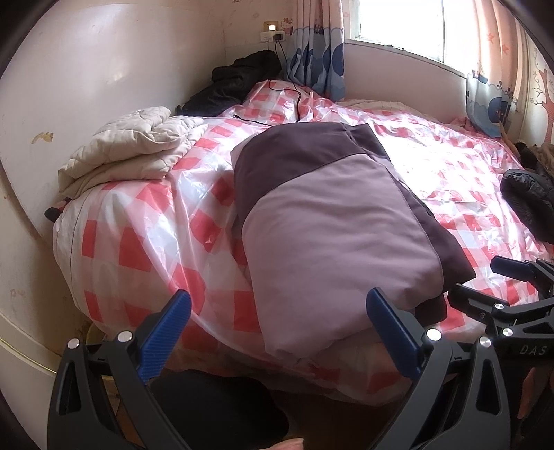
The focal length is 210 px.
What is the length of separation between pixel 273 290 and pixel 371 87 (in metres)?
1.381

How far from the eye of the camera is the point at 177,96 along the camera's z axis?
0.809 metres

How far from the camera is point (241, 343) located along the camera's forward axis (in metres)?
0.270

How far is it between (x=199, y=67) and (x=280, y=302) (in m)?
1.305

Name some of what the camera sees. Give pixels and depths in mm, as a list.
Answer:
- jacket (332, 221): 226 mm

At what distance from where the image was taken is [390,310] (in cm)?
8.9

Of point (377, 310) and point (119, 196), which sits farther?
point (119, 196)

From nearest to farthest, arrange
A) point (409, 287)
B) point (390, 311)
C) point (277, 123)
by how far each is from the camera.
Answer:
1. point (390, 311)
2. point (409, 287)
3. point (277, 123)

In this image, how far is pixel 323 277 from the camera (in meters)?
0.198

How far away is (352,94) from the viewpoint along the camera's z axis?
107.5 centimetres

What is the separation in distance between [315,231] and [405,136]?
2.880ft

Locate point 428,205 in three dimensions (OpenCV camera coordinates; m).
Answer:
(0.437, -0.082, 0.506)

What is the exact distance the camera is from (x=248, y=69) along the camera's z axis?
0.877 metres

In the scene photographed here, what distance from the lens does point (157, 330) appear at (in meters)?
0.075

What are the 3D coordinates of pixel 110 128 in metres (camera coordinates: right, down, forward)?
(-0.352, -0.221, 0.310)

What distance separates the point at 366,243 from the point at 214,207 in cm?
28.2

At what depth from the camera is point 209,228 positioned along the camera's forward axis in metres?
0.355
